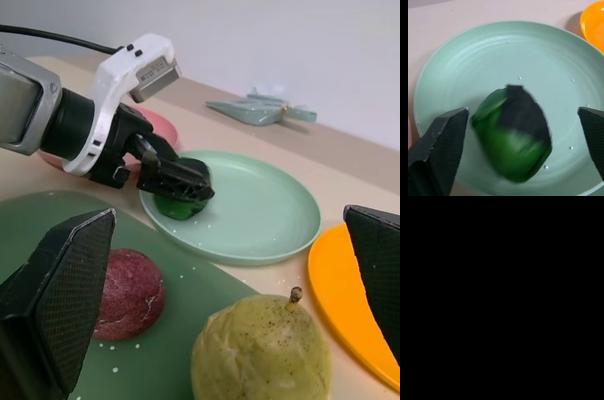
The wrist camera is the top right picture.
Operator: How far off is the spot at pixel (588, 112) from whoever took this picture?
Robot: 91 millimetres or so.
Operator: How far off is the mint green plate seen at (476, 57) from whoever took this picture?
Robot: 185 millimetres or so.
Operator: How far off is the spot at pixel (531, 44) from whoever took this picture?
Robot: 201 millimetres or so.
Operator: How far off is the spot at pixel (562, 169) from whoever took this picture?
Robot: 122 millimetres or so.
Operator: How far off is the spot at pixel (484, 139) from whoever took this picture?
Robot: 101 millimetres or so.
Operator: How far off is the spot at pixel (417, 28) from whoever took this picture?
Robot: 224 millimetres or so.
